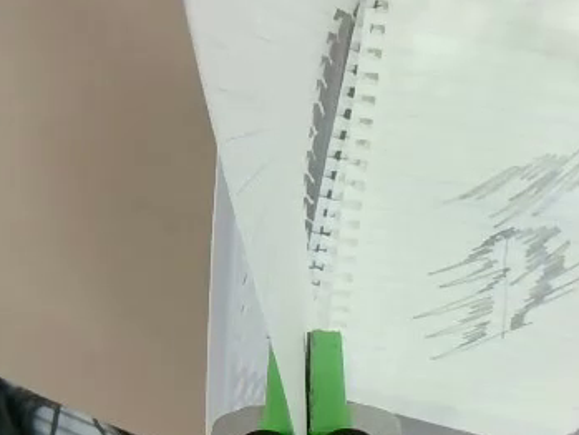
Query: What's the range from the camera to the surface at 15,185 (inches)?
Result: 11.1 in from the camera.
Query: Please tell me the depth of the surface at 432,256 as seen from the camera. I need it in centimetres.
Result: About 23.3 cm from the camera.
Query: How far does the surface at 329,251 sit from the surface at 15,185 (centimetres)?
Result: About 16.2 cm apart.
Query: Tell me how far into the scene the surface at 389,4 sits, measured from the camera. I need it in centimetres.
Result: That's 19.3 cm.
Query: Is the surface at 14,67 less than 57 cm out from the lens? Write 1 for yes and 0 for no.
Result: 1
